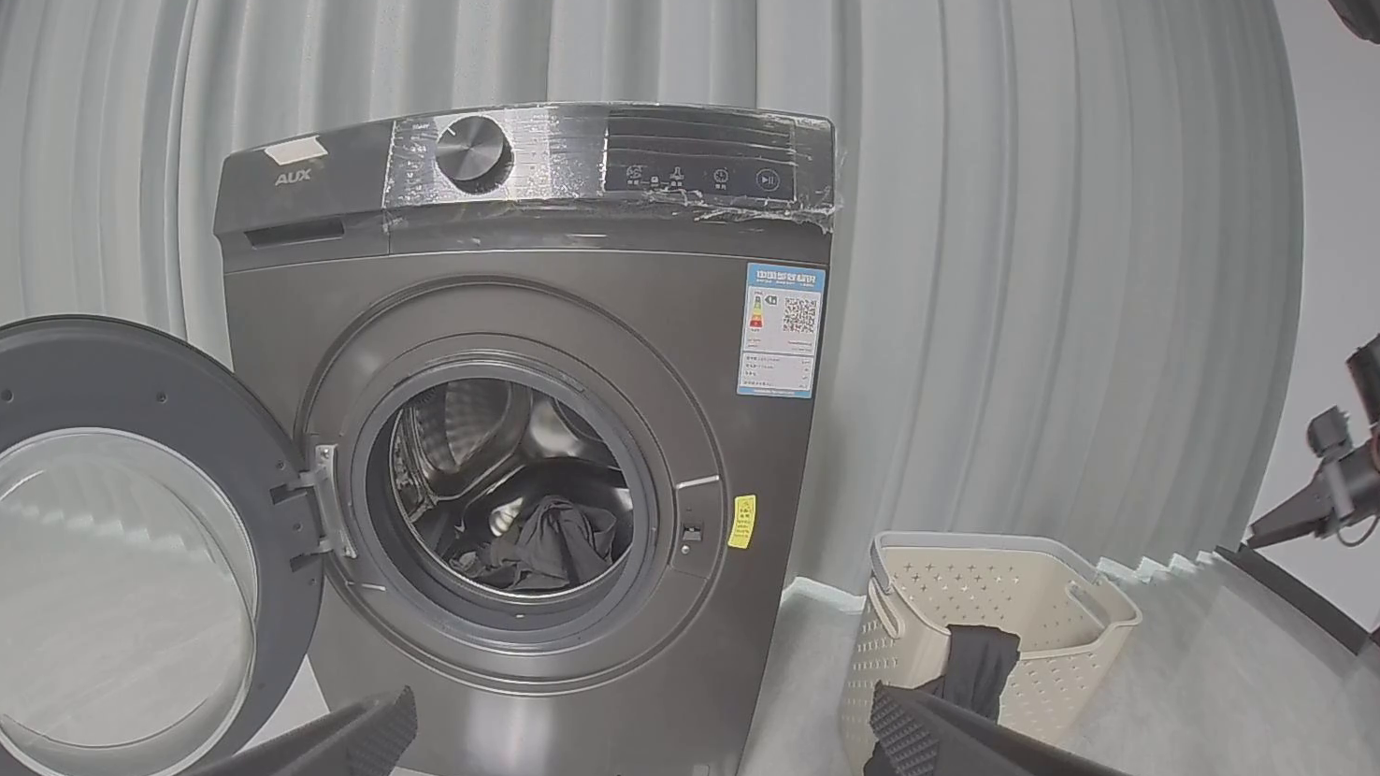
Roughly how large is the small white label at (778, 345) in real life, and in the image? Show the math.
Actual size: about 11.2 cm
Opposite edges: (774, 396), (786, 266)
Apparent size = sqrt((786 - 774)^2 + (396 - 266)^2) = 131 px
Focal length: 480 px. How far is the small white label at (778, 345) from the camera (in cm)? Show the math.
Depth = focal length * actual size / apparent size = 480 * 11.2 / 131 = 41.0 cm
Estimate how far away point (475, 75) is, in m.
0.773
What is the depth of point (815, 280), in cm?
38.2
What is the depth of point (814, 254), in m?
0.375
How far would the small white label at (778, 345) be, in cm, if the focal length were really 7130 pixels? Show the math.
Depth = focal length * actual size / apparent size = 7130 * 11.2 / 131 = 609.6 cm
